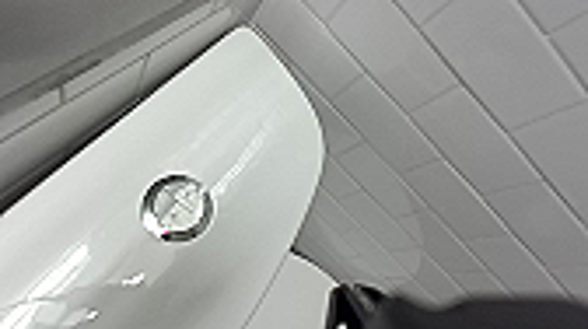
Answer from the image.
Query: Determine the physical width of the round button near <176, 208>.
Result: 57 millimetres
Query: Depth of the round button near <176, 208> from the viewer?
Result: 267 millimetres
